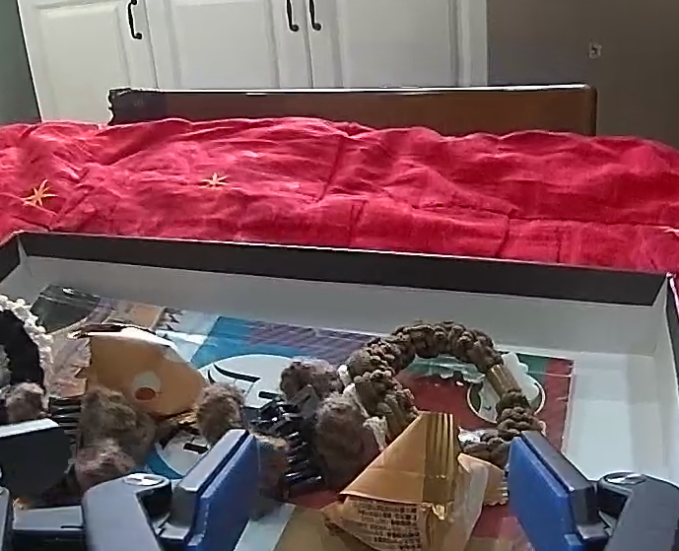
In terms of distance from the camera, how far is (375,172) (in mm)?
466

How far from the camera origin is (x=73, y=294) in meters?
0.356

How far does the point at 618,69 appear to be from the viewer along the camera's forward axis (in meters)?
1.188

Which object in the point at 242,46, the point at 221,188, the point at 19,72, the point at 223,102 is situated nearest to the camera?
the point at 221,188

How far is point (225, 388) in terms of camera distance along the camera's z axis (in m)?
0.242

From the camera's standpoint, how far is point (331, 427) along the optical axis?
23.1 cm

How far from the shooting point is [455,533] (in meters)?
0.191

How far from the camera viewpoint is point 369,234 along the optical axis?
39.5 centimetres

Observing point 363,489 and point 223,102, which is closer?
point 363,489

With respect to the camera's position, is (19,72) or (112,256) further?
(19,72)

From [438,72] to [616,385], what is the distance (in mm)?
1485

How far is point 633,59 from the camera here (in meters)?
1.170

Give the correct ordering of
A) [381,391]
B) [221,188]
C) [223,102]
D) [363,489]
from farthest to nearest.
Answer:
[223,102] → [221,188] → [381,391] → [363,489]

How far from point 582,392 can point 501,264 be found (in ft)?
0.203

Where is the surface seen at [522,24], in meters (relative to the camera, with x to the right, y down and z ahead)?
(0.317, -0.441, 1.206)

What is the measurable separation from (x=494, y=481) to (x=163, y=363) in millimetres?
128

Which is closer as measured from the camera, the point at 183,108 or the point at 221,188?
the point at 221,188

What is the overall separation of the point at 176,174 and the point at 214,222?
0.083m

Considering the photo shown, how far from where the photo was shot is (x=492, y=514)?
0.738 feet

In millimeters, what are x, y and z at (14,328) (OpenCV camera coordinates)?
(-134, 22, 282)

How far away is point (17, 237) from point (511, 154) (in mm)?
303

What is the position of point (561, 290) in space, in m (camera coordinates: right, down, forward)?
(0.089, 0.006, 0.288)

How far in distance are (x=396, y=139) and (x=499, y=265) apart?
225 mm
